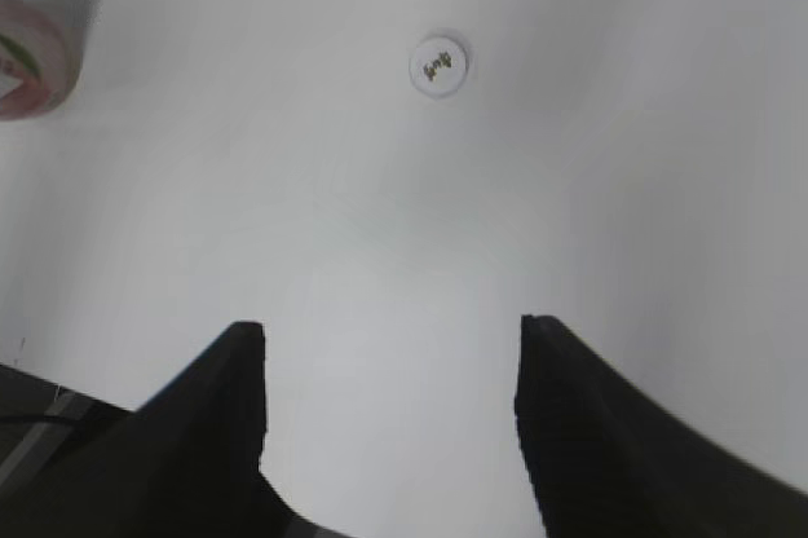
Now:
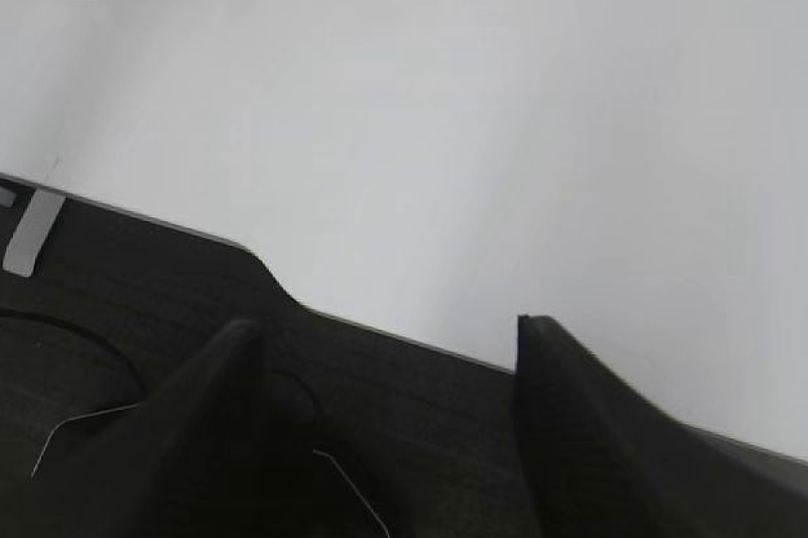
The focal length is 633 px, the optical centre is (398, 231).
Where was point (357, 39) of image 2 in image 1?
[358, 209]
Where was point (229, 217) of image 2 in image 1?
hidden
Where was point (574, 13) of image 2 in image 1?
[627, 193]
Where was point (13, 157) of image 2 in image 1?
out of view
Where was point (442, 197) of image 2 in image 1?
[449, 414]
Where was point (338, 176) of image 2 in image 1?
[334, 381]
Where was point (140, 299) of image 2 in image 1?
hidden
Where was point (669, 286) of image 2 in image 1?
hidden
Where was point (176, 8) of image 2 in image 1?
[135, 151]
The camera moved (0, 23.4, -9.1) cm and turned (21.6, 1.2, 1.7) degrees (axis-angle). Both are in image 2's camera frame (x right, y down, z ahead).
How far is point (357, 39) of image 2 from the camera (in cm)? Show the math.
In image 1: (358, 209)
Lens distortion: small
With the camera's turn undone = (358, 209) rotated by (-21.6, -1.2, -1.7) degrees = (345, 458)
Shift in y = 458 - 39 = 419 px
Pixels from centre = 458 - 231 = 227 px
Depth = (focal length * move down - pixels from centre * move ahead) / shift = (633 * 23.4 - 227 * (-9.1)) / 419 = (14812.2 - (-2065.7)) / 419 = 16877.9 / 419 = 40.3 cm
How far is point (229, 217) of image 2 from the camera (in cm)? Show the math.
In image 1: hidden, so can't triangulate
Depth by eye ≈ 37.3 cm
